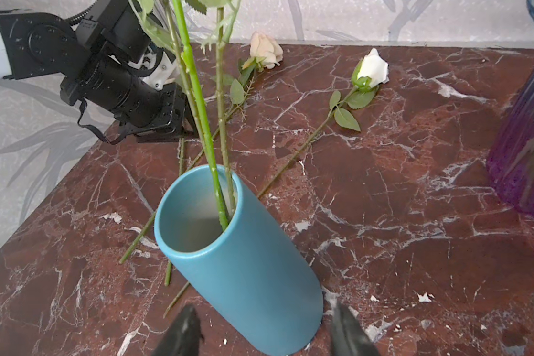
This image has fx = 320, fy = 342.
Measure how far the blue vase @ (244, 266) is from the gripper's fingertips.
About 0.138 meters from the blue vase @ (244, 266).

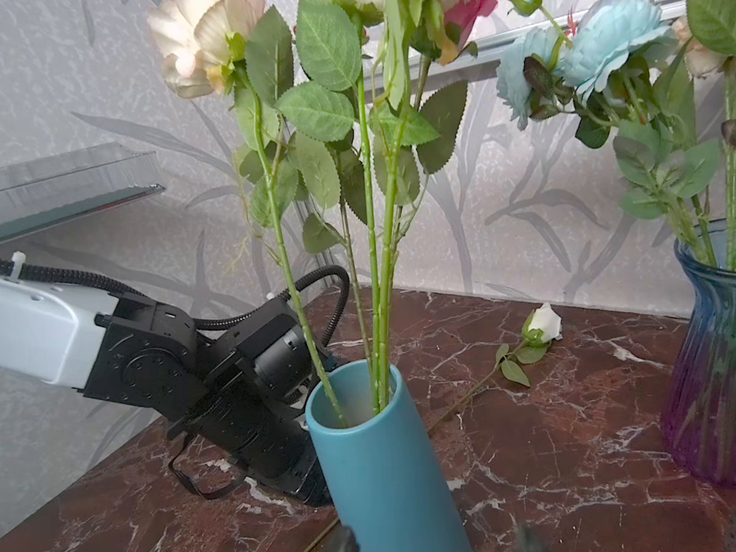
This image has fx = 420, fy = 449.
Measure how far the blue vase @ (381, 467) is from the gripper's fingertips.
About 0.189 meters from the blue vase @ (381, 467).

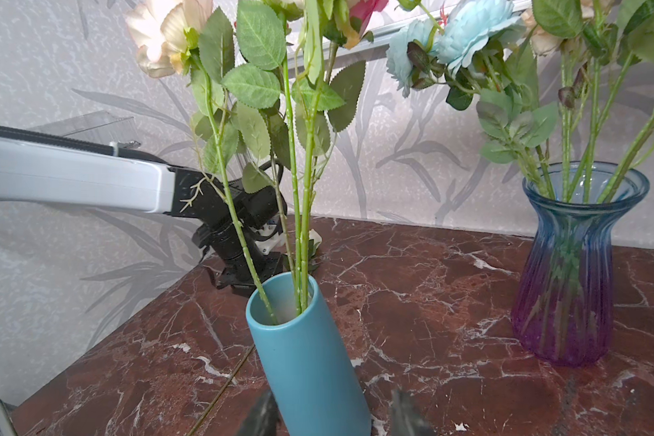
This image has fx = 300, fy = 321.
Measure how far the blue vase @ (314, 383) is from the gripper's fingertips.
About 0.207 meters from the blue vase @ (314, 383).

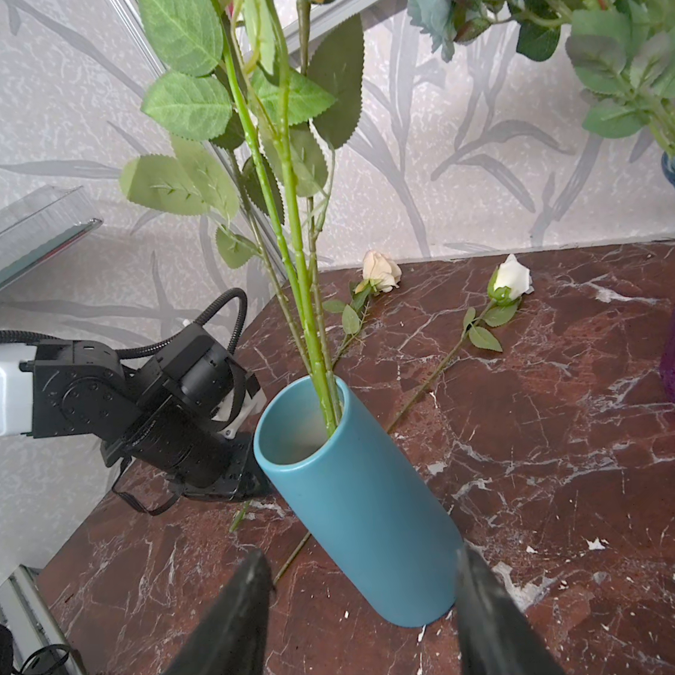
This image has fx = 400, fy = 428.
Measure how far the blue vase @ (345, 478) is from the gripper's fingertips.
About 0.149 meters from the blue vase @ (345, 478).

